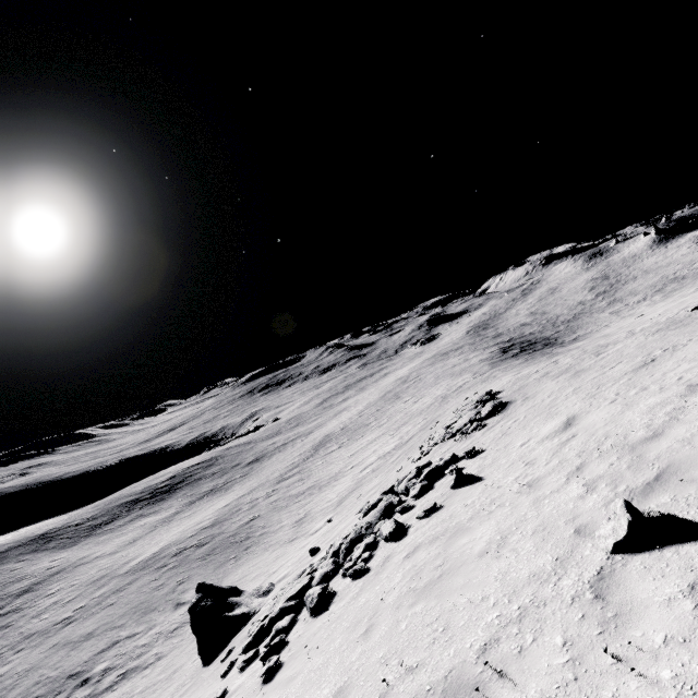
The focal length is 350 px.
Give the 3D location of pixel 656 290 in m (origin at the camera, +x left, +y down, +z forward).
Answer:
(-49.37, -9.38, 56.12)

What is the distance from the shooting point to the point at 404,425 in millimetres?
34844

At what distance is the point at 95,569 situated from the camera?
33000 millimetres

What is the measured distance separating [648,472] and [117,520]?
208ft

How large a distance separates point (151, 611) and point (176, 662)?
802 centimetres

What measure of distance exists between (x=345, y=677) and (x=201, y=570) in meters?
22.5

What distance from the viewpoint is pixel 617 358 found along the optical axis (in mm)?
15797

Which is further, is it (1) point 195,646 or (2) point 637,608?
(1) point 195,646

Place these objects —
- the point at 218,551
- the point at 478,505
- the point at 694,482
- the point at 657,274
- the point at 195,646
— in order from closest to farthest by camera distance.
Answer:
the point at 694,482
the point at 478,505
the point at 195,646
the point at 218,551
the point at 657,274

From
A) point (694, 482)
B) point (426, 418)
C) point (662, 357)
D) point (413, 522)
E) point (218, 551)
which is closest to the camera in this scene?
point (694, 482)

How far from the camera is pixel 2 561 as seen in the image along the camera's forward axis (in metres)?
45.2

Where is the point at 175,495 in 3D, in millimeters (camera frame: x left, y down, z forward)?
(27165, 22907, 54500)

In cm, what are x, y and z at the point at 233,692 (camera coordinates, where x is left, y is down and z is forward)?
(280, 834, 848)

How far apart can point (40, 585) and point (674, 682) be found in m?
49.3

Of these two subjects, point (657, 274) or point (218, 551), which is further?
point (657, 274)

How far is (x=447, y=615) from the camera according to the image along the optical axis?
5.50 metres

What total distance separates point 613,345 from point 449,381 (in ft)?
74.2

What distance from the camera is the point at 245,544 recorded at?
81.5ft

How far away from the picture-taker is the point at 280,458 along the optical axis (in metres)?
52.0

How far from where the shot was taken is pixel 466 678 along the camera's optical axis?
165 inches

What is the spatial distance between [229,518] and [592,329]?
47989 mm

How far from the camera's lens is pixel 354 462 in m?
32.2

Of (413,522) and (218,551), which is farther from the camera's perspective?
(218,551)
